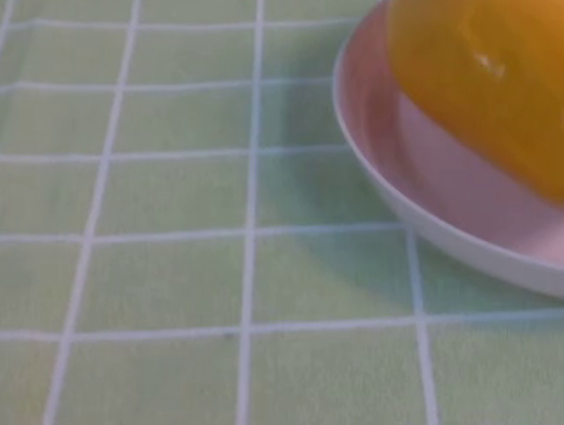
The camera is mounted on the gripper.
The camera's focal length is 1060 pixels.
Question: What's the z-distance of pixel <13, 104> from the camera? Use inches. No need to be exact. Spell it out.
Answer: fifteen inches

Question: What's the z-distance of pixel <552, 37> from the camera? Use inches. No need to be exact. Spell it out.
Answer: twelve inches

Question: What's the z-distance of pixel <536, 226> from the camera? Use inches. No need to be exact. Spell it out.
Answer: twelve inches

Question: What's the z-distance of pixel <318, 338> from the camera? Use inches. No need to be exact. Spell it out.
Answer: eleven inches

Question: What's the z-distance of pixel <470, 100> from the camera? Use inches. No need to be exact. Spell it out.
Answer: twelve inches

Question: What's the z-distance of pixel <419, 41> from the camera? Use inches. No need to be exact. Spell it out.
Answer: thirteen inches

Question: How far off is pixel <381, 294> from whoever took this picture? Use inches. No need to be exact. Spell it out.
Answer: twelve inches

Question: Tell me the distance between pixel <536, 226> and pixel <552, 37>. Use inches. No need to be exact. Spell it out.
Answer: two inches

